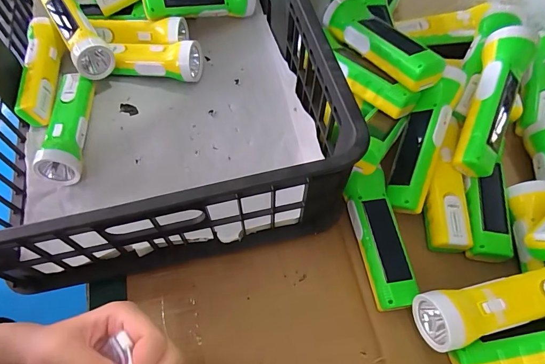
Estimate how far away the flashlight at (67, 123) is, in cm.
46.5
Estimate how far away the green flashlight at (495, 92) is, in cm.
40.2
